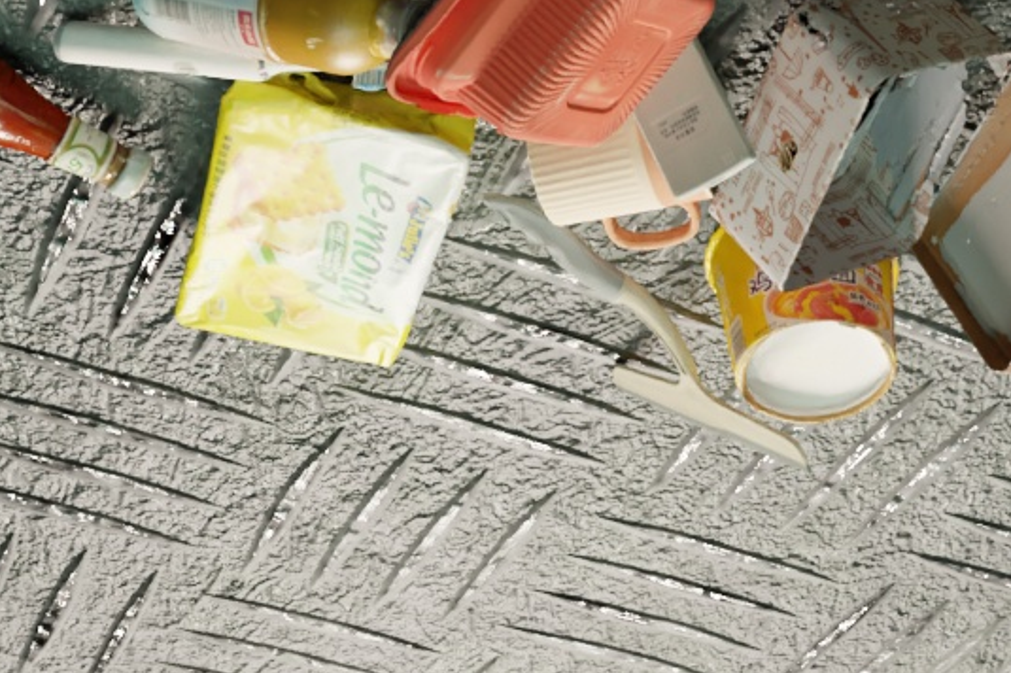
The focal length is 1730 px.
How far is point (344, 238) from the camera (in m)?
1.107
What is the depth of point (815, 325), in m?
1.139
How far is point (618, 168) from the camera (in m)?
1.071
